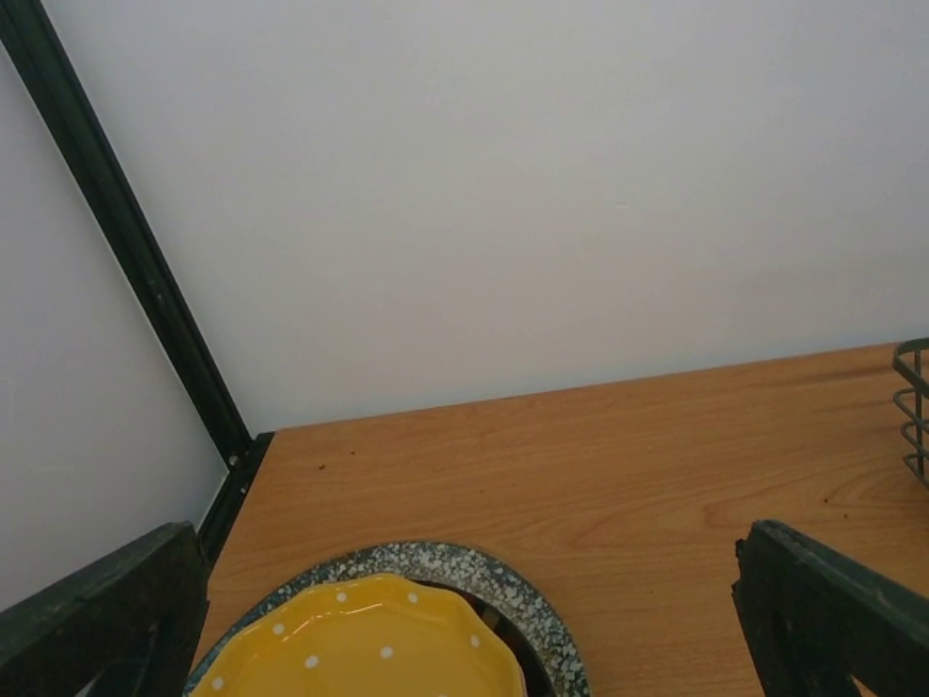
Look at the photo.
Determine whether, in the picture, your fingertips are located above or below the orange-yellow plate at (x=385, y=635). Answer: The fingertips appear above the orange-yellow plate at (x=385, y=635) in the picture.
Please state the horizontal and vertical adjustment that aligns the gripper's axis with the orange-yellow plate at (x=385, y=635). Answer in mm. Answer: It's 49 millimetres left and 234 millimetres down in the gripper's frame.
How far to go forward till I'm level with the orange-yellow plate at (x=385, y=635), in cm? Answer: About 17.1 centimetres, forward only.
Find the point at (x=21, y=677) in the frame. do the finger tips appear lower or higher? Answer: The finger tips are higher in the frame.
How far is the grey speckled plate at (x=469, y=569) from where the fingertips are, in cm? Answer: roughly 35.5 centimetres
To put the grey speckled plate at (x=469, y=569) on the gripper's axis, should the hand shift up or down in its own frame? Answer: In gripper coordinates, the vertical direction toward the grey speckled plate at (x=469, y=569) is down.
